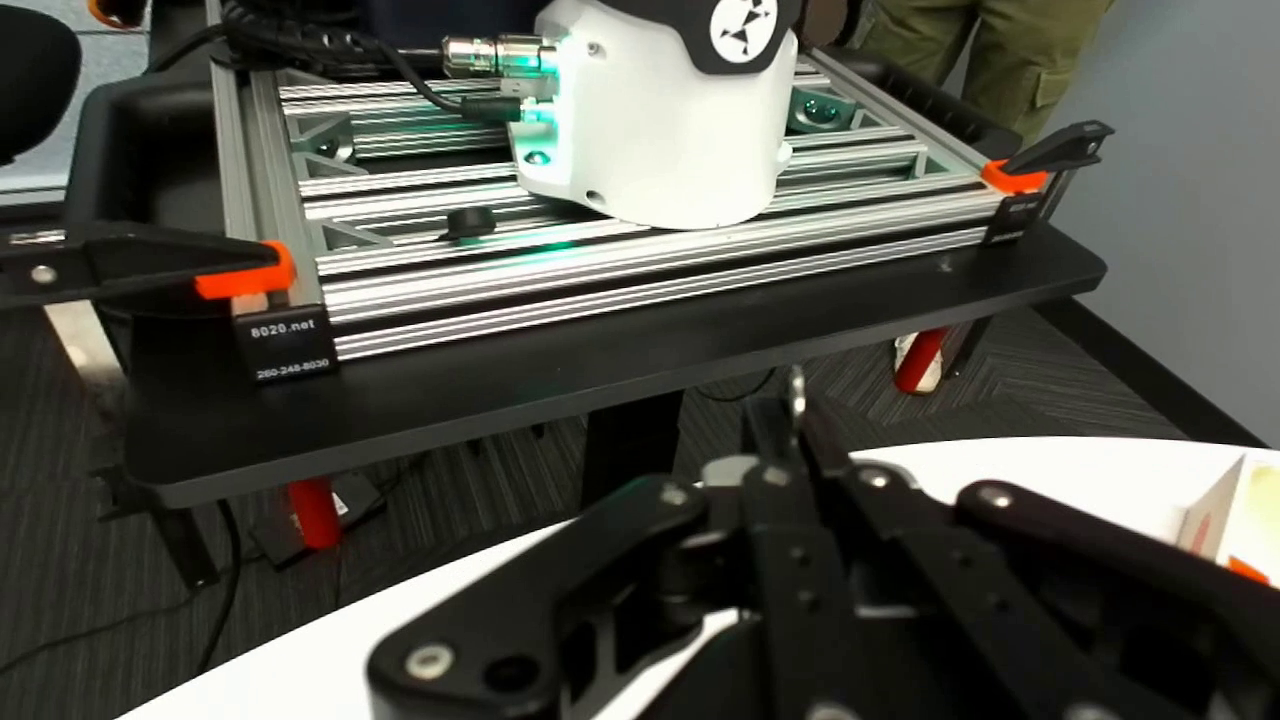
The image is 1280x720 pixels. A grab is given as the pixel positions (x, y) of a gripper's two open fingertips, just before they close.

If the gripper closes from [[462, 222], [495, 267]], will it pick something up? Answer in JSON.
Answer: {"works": true}

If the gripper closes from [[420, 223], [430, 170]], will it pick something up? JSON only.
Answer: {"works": false, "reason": "misses"}

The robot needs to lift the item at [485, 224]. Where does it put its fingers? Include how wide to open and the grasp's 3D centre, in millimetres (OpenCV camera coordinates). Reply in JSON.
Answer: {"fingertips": [[431, 246], [512, 248]], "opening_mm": 40, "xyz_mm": [-86, -58, 366]}

